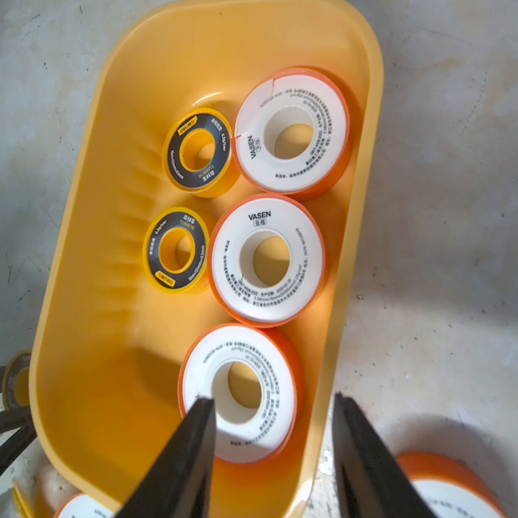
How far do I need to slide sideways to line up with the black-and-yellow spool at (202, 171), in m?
Left 0.04 metres.
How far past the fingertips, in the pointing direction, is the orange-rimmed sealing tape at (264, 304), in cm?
About 8 centimetres.
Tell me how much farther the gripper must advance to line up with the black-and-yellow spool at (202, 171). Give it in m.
About 0.14 metres.
